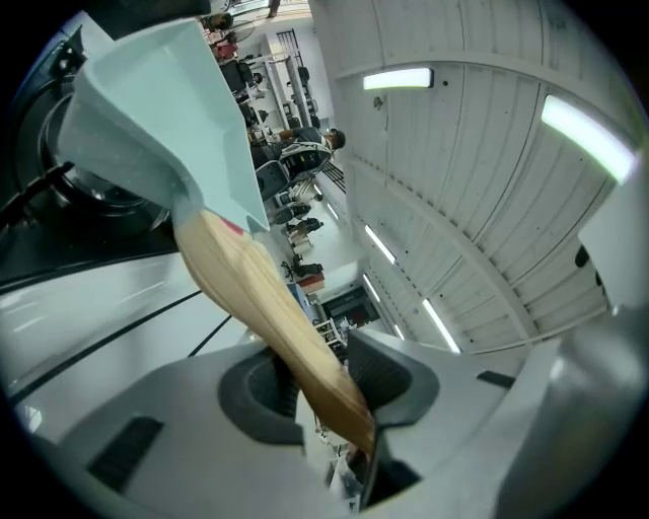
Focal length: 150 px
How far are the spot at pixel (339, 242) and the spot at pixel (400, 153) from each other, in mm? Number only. 3163
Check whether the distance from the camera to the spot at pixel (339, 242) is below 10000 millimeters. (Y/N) Y
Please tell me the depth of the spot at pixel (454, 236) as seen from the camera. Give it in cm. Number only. 164.1
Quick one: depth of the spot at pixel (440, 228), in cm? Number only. 178.0
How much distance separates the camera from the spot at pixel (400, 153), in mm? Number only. 2066
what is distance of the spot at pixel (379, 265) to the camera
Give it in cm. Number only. 454.3
